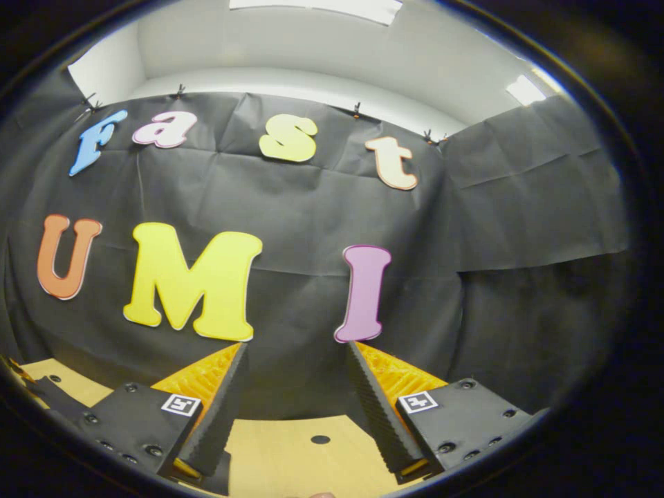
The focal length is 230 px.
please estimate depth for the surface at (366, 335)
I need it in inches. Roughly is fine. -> 22
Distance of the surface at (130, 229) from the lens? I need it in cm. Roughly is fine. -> 43
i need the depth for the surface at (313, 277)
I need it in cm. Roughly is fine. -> 55
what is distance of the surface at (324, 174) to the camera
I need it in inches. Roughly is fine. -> 24
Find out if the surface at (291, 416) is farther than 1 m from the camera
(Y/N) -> N.
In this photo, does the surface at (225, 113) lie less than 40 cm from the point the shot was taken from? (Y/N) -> N.
